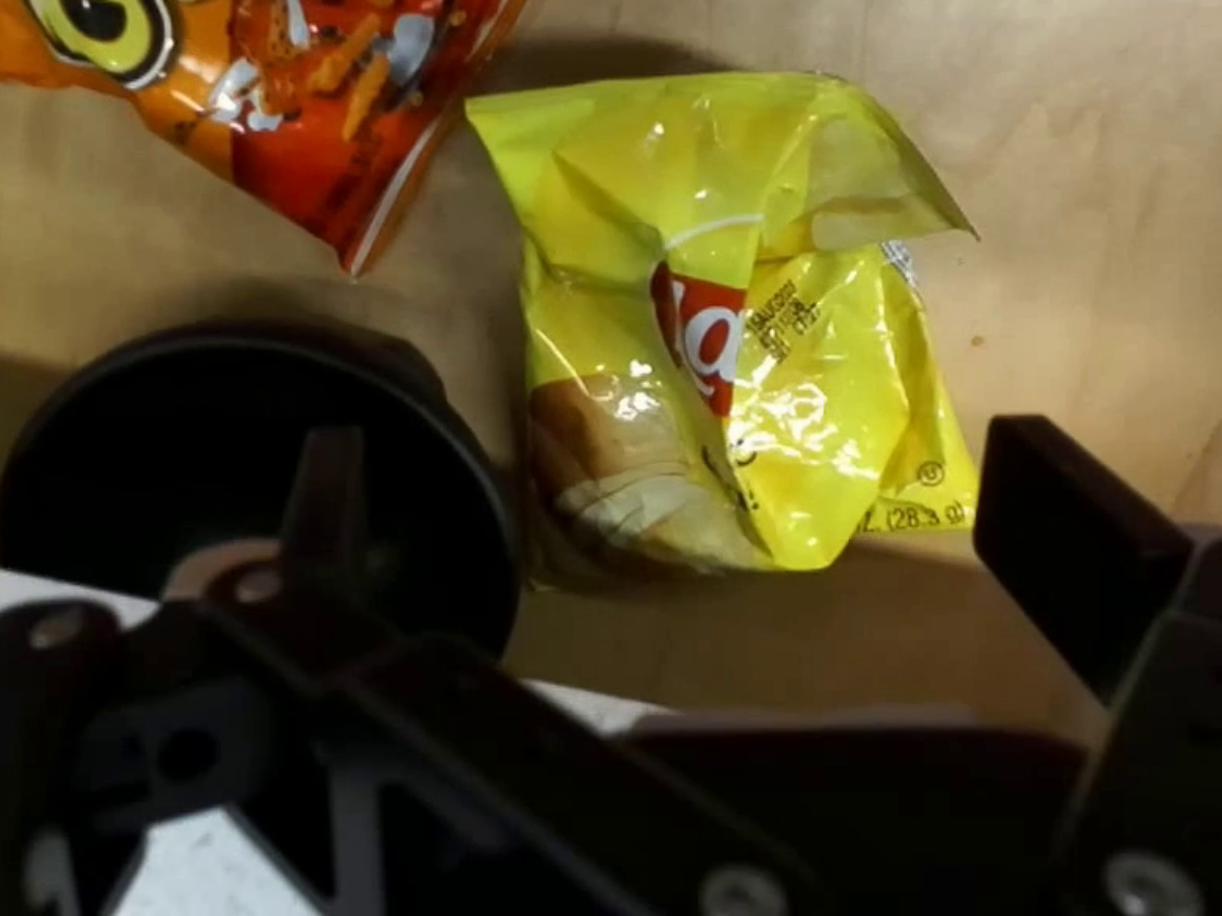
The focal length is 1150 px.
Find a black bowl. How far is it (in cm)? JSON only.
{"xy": [157, 447], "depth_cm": 25.4}
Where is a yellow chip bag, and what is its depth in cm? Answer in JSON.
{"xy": [722, 192], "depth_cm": 24.9}
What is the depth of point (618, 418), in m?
0.282
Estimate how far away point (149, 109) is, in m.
0.244
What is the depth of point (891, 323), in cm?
29.7
